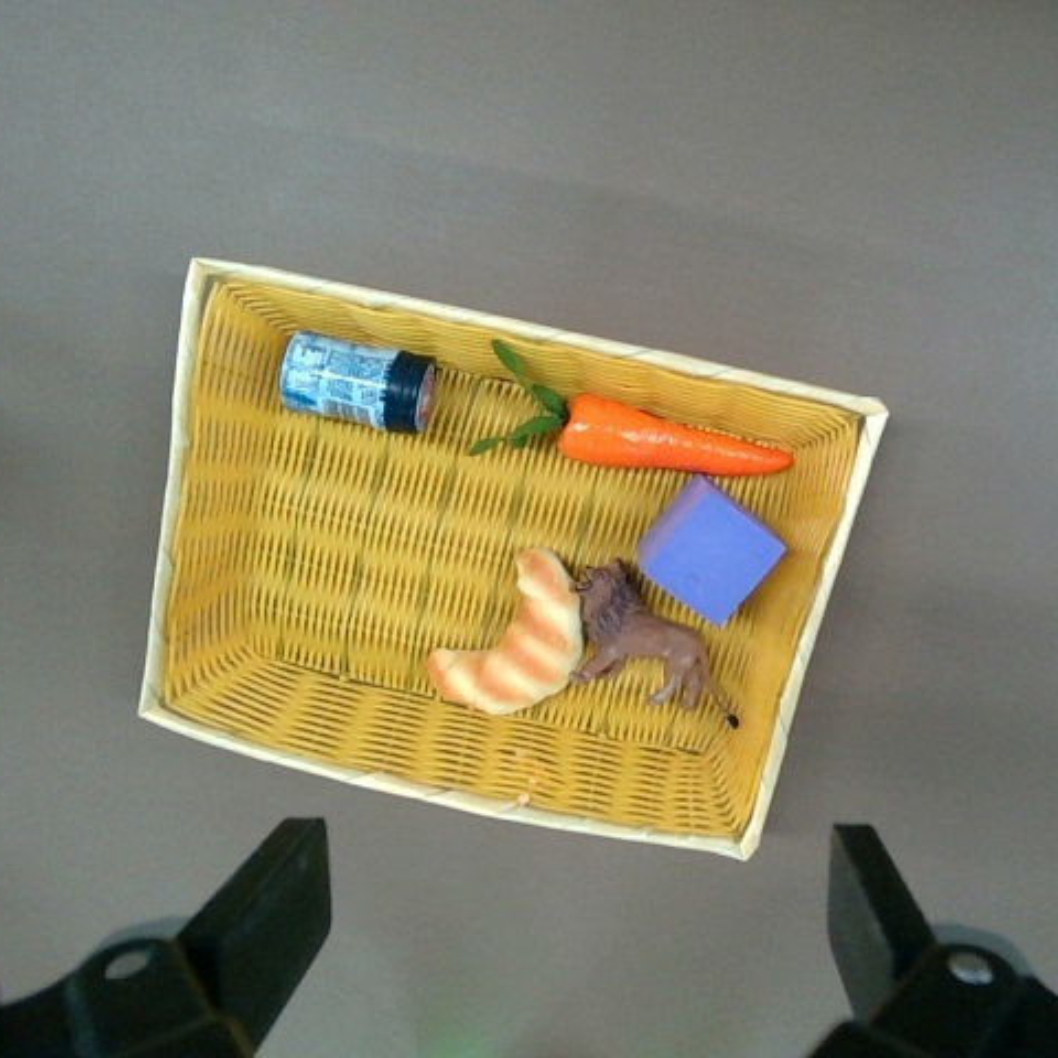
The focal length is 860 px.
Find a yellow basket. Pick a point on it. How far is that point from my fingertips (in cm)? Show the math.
Where the fingertips would meet: pixel (588, 842), depth ≈ 16.4 cm
Yellow basket: pixel (166, 552), depth ≈ 49.9 cm
Ahead = object depth - fingertip depth = 49.9 - 16.4 = 33.5 cm
Right of the fingertips ≈ -27.1 cm
Down from the fingertips ≈ -4.8 cm
Total distance = √(ahead² + right² + down²) = √(33.5² + (-27.1)² + (-4.8)²) = 43.4 cm
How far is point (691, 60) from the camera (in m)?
0.503
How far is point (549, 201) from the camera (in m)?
0.518
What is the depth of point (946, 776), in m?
0.584
